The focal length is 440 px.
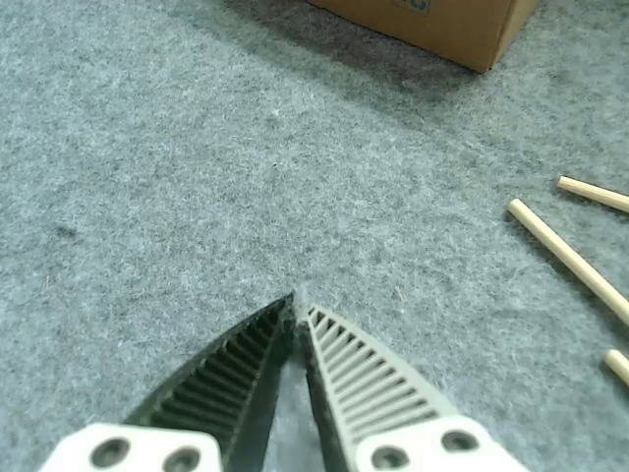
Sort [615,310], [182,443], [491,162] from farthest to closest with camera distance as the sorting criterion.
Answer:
[491,162], [615,310], [182,443]

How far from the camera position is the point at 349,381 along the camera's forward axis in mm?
97

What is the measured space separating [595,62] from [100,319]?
9.46 inches

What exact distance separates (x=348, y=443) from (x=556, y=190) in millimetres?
145

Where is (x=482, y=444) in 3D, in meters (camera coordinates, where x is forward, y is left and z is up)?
(0.073, -0.027, -0.034)

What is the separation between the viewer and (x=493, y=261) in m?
0.169

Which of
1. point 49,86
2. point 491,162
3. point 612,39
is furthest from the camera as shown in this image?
point 49,86

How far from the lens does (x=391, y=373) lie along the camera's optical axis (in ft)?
0.323

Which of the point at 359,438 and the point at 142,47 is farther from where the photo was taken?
the point at 142,47

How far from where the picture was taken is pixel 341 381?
9.8cm

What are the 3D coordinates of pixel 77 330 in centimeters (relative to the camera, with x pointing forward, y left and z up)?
(17.3, 9.2, -3.7)

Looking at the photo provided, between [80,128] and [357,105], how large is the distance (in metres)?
0.133

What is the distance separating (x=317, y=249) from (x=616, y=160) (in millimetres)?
127

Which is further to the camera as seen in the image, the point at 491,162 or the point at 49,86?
the point at 49,86

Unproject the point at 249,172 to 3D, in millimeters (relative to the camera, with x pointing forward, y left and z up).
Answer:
(195, 29, 28)

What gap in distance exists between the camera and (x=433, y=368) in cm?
15.5

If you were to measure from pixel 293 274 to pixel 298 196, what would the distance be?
0.035 meters

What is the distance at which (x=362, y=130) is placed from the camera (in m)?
0.199

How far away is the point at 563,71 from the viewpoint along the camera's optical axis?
0.661ft

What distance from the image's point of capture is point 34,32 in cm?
24.5

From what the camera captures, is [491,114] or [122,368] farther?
[491,114]

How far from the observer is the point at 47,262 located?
0.186m
